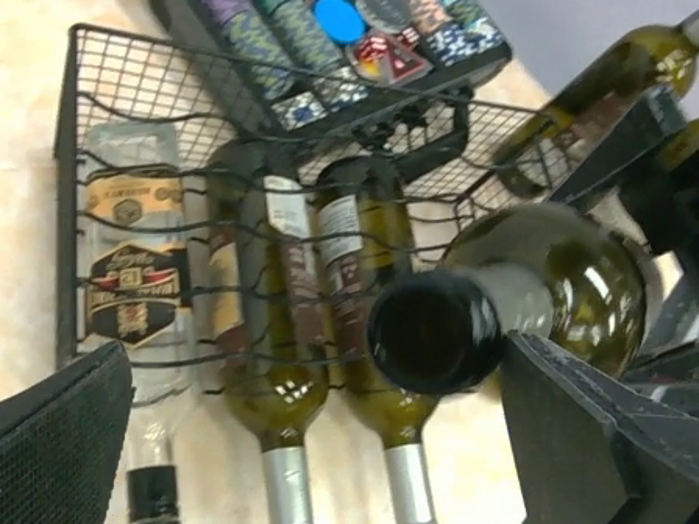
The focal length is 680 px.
Which way does the labelled bottle @ (x=134, y=269) travel if it's shoved outward, away from the photo's middle, left or right?
Answer:
left
If a cursor that belongs on the labelled bottle @ (x=134, y=269) sat on the wine bottle @ (x=269, y=311) instead, which way would it be off, left or right?
Answer:
right
